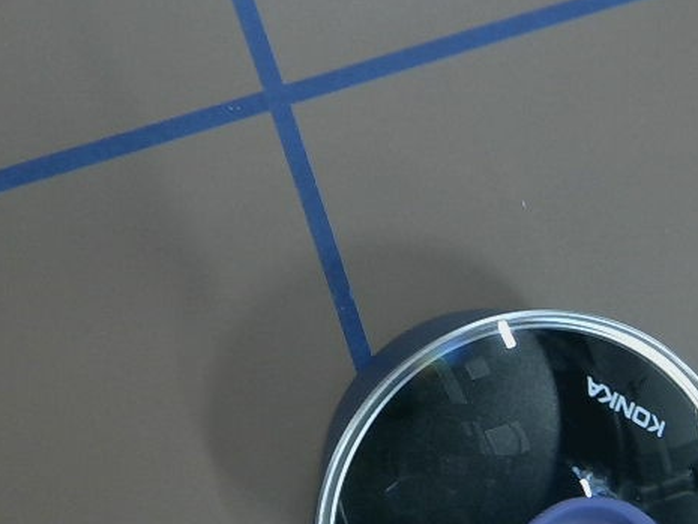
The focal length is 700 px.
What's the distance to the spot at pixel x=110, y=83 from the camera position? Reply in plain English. 33.5 centimeters.
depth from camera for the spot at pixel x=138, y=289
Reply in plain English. It's about 33.8 centimeters away.
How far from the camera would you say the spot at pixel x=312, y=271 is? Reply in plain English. The spot at pixel x=312, y=271 sits about 34.4 centimeters away.
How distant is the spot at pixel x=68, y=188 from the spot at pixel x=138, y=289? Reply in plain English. About 5.7 centimeters, straight-line.
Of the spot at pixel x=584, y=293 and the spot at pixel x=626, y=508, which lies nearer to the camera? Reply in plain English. I'd say the spot at pixel x=626, y=508.
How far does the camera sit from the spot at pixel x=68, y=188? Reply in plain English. 33.5 centimeters, roughly.
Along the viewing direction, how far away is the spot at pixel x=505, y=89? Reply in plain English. 34.9 centimeters, roughly.
